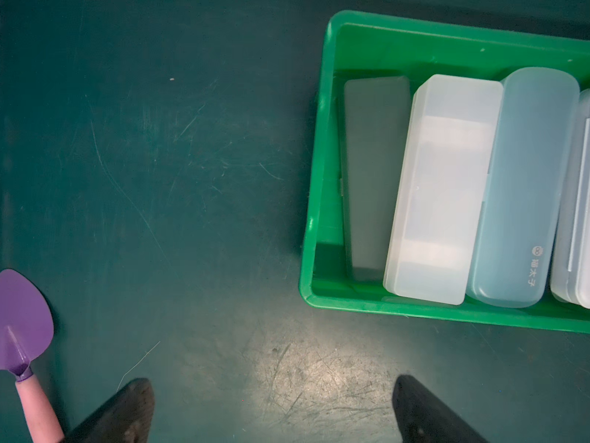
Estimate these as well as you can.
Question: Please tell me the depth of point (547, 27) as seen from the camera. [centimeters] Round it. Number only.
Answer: 31

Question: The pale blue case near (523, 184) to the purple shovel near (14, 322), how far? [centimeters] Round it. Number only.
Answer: 55

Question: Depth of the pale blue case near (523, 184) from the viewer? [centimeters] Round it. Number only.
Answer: 27

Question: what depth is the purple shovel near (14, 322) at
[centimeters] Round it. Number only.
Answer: 24

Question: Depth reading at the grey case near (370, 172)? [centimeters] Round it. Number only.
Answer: 27

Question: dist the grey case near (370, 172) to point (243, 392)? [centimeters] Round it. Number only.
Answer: 28

